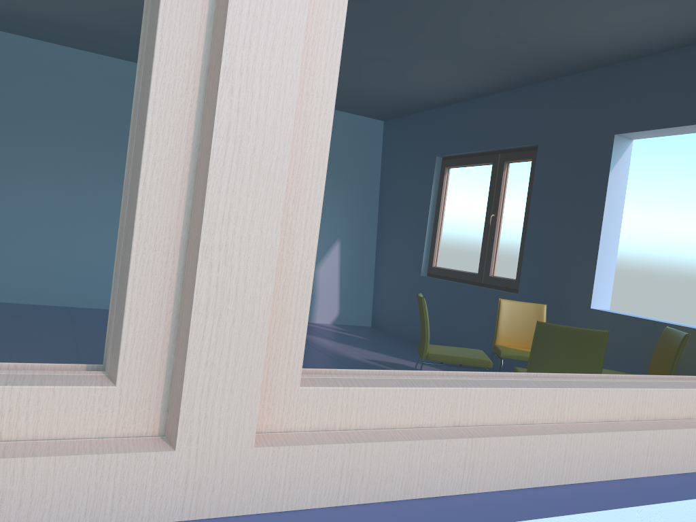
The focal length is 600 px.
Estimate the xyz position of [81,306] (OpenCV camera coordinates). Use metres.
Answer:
(-2.62, 0.45, 5.93)

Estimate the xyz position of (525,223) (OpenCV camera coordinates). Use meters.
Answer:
(1.51, -0.32, 5.14)

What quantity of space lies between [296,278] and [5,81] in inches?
241

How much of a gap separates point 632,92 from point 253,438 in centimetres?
445

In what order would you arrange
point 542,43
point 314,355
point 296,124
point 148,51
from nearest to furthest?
point 148,51, point 296,124, point 542,43, point 314,355

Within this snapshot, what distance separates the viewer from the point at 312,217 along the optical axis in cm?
58

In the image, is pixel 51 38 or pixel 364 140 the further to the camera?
pixel 364 140

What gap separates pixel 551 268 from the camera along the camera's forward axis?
4748 millimetres

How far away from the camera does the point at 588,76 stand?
4.61m

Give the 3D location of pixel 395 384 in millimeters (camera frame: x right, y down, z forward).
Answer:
(51, 132, 644)

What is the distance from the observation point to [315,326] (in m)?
6.64

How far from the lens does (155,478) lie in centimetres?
51

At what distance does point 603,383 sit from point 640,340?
3.59 meters

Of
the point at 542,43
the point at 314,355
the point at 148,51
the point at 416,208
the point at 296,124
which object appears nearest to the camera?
the point at 148,51

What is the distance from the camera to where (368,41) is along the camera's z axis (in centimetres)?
459

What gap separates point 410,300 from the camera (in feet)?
21.3

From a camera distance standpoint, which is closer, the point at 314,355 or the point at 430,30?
the point at 430,30

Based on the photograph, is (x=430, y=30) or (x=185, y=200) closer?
(x=185, y=200)

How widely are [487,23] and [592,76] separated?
3.76ft

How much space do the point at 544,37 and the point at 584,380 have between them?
149 inches

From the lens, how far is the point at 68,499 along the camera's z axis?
478mm

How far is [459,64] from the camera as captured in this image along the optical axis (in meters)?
4.85

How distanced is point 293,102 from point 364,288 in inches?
263
